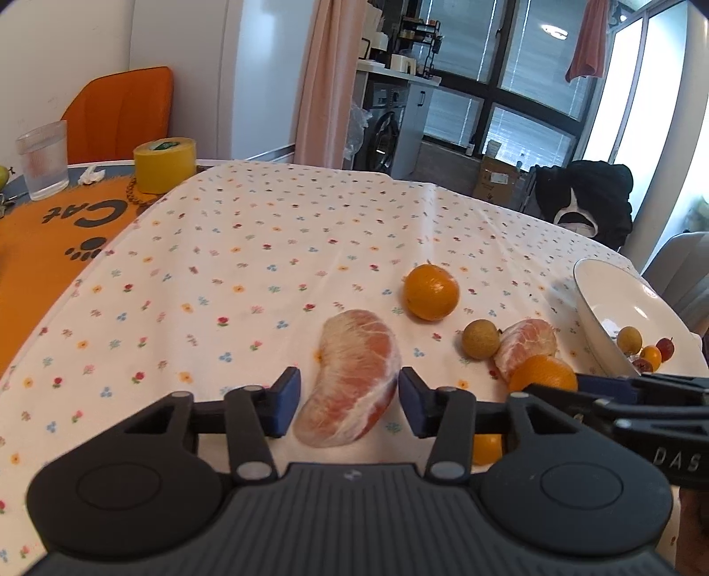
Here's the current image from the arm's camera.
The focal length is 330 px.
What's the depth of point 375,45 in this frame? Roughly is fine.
Depth: 61 inches.
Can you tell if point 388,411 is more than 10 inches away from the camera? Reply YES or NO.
NO.
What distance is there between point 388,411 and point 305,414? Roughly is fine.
It comes to 2 inches.
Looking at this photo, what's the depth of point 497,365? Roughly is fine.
Close to 7 inches.
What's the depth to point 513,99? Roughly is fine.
I'd estimate 80 inches.
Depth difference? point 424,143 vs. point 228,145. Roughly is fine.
Around 67 inches deeper.
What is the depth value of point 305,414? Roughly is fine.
Maybe 6 inches.
